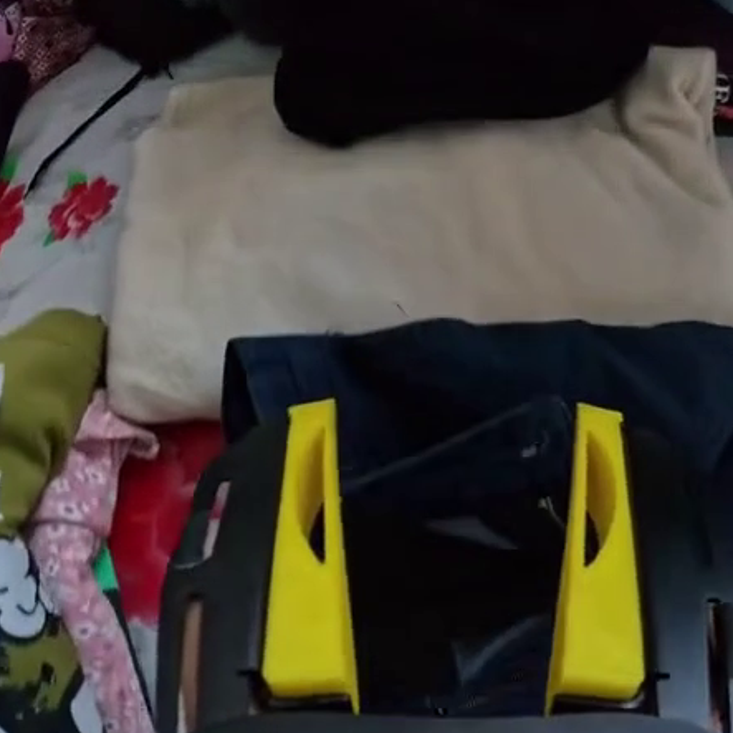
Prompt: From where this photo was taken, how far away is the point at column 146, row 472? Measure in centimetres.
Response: Somewhere near 29.7cm.

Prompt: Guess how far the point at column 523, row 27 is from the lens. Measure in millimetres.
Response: The depth is 283mm.

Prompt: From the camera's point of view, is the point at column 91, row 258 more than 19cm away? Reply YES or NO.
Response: YES

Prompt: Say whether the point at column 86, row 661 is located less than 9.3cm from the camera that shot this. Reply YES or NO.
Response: NO

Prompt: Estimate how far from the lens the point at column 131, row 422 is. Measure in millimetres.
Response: Close to 277mm.

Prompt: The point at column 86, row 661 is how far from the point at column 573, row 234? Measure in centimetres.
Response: Estimated: 40.9cm.

